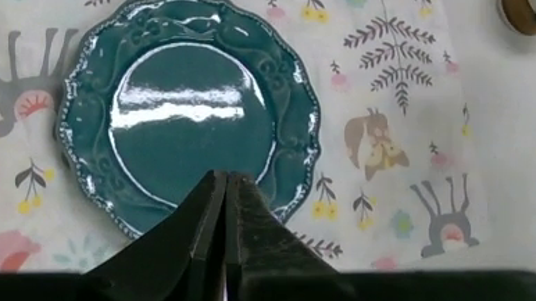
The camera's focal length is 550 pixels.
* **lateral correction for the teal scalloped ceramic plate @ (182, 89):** Left 4.3 cm.
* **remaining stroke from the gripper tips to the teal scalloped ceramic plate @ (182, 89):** 20.4 cm.
